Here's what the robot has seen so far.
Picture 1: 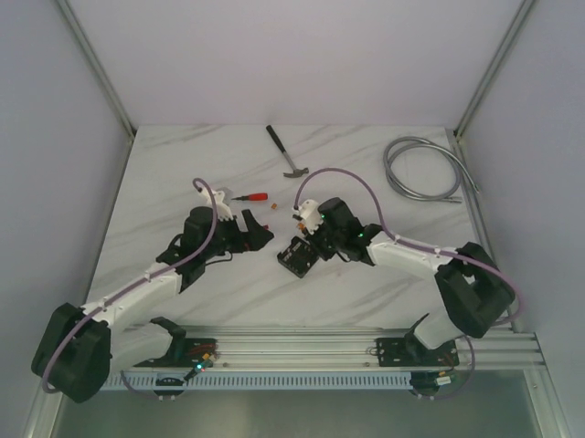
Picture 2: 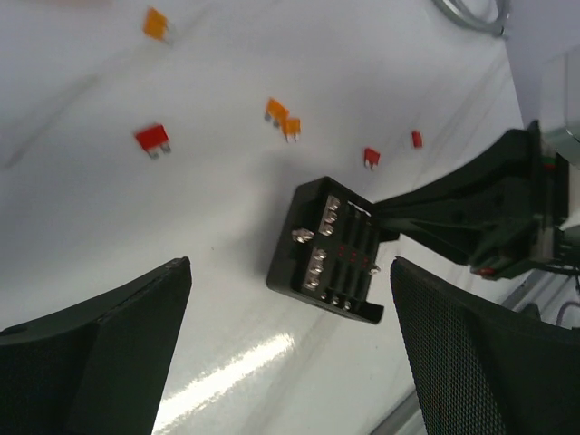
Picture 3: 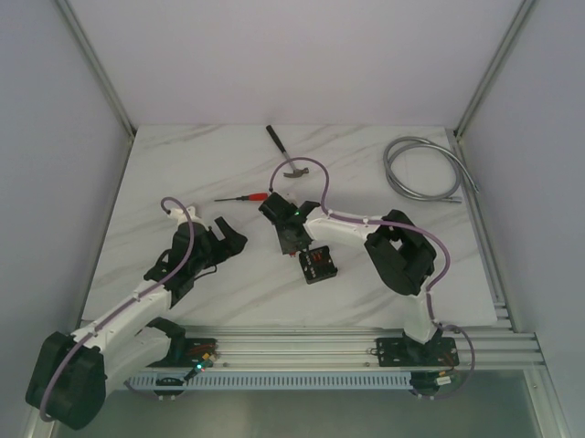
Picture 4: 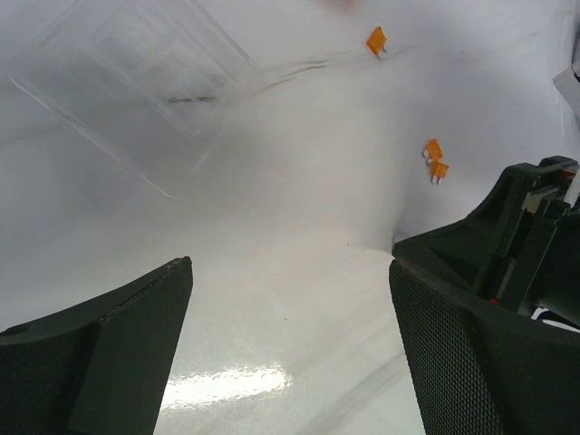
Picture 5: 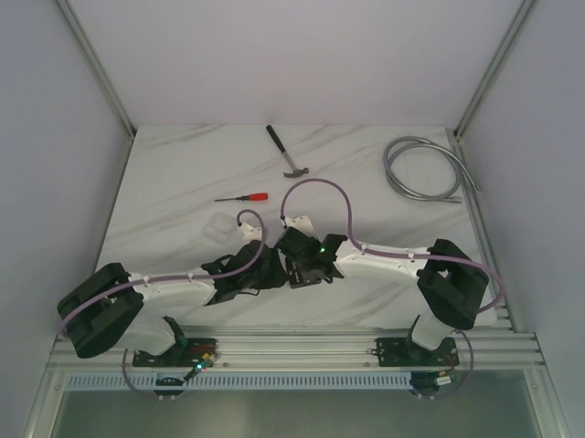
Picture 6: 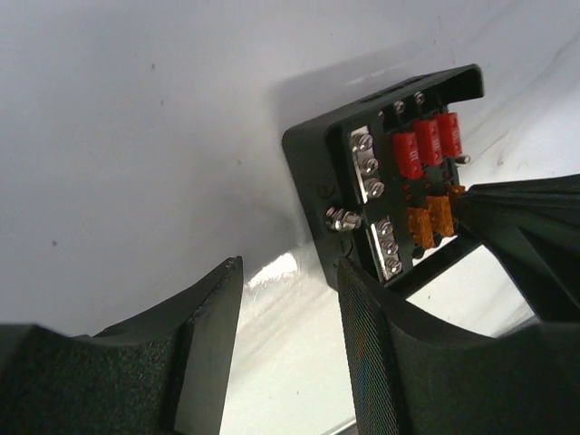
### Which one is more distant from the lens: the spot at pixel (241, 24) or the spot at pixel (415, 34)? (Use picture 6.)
the spot at pixel (415, 34)

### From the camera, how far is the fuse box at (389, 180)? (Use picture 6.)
about 15.0 cm

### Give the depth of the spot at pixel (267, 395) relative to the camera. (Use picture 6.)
about 17.4 cm

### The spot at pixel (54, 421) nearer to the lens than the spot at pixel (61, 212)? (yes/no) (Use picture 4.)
yes

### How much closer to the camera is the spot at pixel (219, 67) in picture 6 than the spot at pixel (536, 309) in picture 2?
40.6 cm

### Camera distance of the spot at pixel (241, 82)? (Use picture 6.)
about 13.8 cm

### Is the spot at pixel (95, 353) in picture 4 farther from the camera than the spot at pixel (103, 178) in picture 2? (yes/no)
no

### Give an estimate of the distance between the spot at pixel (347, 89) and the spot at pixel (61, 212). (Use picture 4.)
about 19.8 cm

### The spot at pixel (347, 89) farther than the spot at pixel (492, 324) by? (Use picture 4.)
about 18.2 cm

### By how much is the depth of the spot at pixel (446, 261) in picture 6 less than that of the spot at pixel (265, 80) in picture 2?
12.1 cm

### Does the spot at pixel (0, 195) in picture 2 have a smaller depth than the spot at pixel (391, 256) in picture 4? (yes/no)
yes

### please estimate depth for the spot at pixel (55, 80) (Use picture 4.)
about 16.2 cm

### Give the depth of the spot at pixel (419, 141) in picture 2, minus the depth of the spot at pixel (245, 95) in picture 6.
26.9 cm

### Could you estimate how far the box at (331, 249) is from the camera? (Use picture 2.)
about 25.5 cm

